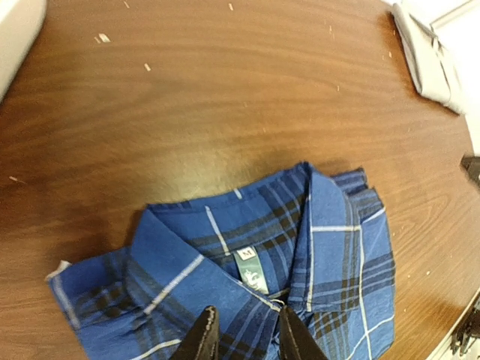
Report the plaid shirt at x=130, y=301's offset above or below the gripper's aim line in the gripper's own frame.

down 3.0 centimeters

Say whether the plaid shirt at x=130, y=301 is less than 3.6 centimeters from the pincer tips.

no

